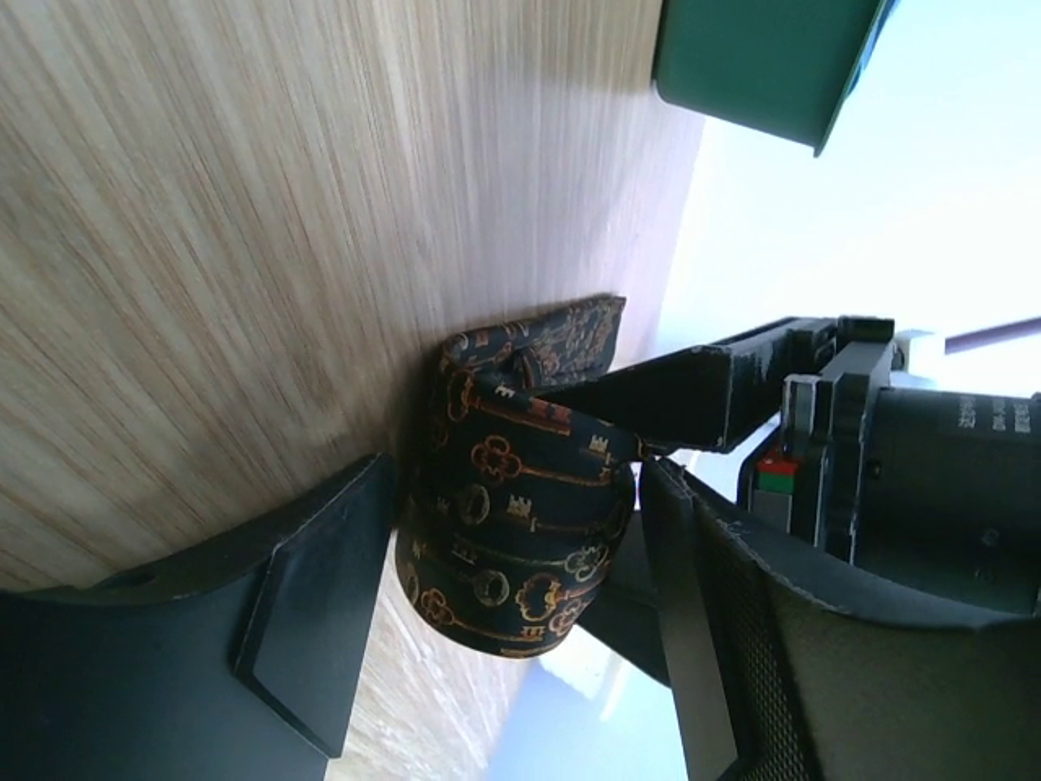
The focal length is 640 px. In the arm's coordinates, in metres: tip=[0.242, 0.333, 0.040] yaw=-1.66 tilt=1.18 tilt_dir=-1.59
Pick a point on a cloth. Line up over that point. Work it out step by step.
Cloth: at (522, 492)
Where the gripper would land: (399, 428)
Error right in the picture ≈ -0.013 m, after correcting for the viewing angle (in raw pixels, the point is right of the landing spot)
Error up in the picture ≈ 0.011 m, after correcting for the viewing angle (in raw pixels, the point is below the landing spot)
Picture right, in the arm's axes = (cos(yaw), sin(yaw)) = (cos(-1.66), sin(-1.66)) = (-0.089, -0.996)
Picture up, in the arm's axes = (-sin(yaw), cos(yaw)) = (0.996, -0.089)
Move = error right × picture right + error up × picture up = -0.013 × (-0.089, -0.996) + 0.011 × (0.996, -0.089) = (0.012, 0.012) m
Goal = tip + move = (0.242, 0.333) + (0.012, 0.012) = (0.254, 0.345) m
Length of the move = √(0.012² + 0.012²) = 0.017 m
Already lined up (within 0.02 m)? 0.017 < 0.02, so yes
